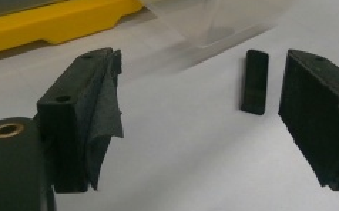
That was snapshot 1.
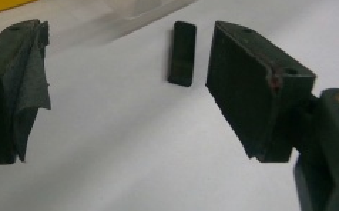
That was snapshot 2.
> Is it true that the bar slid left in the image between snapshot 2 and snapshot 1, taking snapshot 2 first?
no
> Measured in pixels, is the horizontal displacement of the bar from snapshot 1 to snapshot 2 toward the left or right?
left
